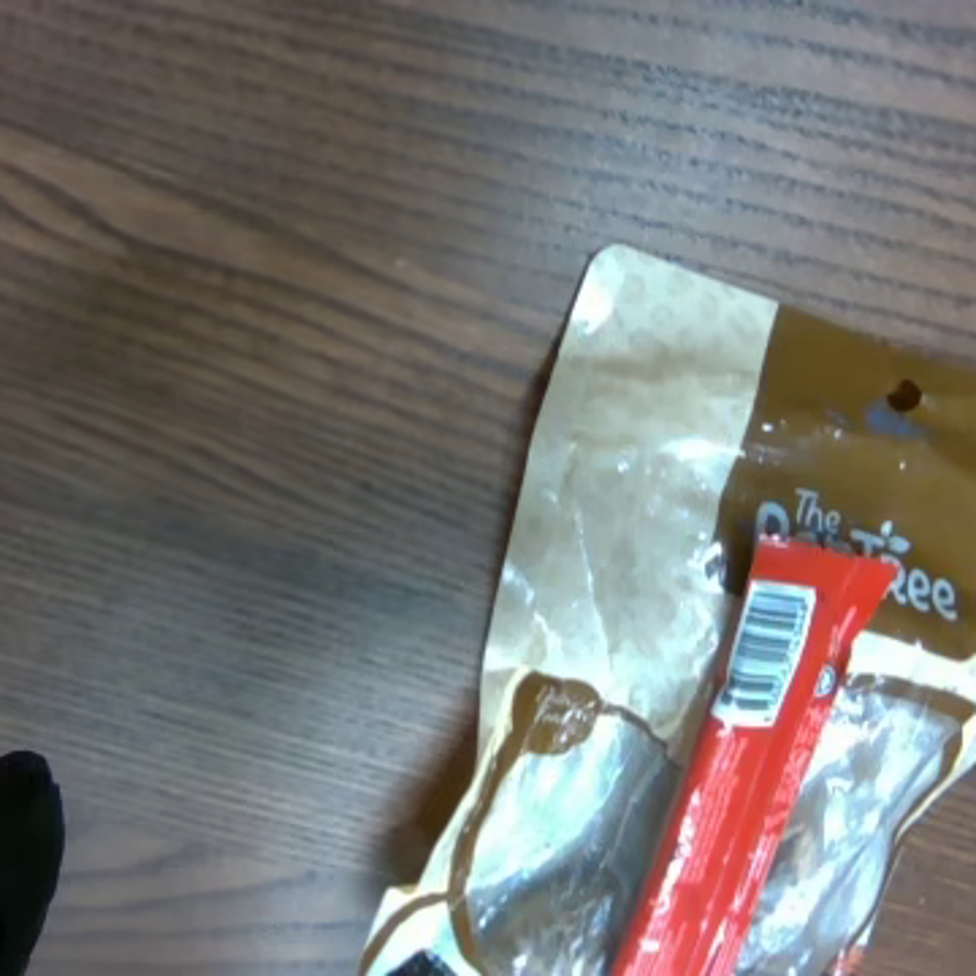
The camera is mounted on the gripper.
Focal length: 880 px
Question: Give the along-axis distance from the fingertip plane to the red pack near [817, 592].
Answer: It's 8.6 centimeters.

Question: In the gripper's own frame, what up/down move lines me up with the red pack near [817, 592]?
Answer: Move 2.9 centimeters down.

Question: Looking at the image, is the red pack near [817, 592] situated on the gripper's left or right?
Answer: Easy: right.

